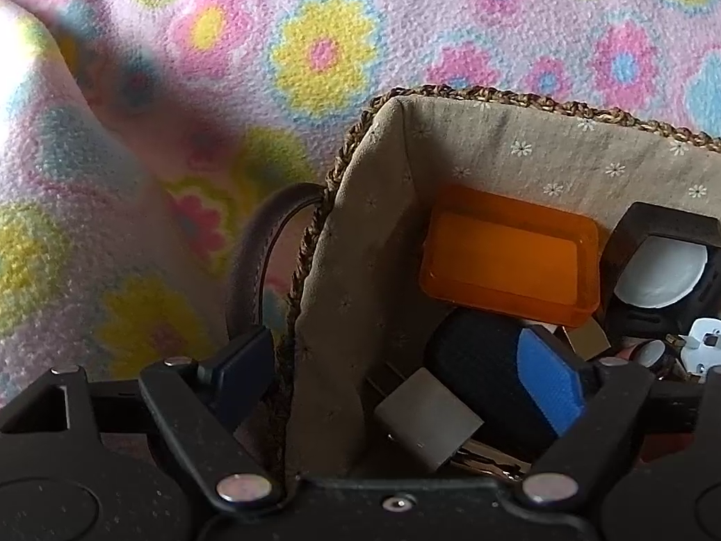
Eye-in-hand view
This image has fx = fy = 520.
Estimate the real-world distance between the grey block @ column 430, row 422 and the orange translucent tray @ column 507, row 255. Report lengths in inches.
The 3D distance between the grey block @ column 430, row 422 and the orange translucent tray @ column 507, row 255 comes to 3.5 in.
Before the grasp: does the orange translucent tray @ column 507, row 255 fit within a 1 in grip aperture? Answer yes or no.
No.
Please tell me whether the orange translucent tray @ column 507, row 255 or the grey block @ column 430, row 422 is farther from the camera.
Of the orange translucent tray @ column 507, row 255 and the grey block @ column 430, row 422, the camera is farther from the orange translucent tray.
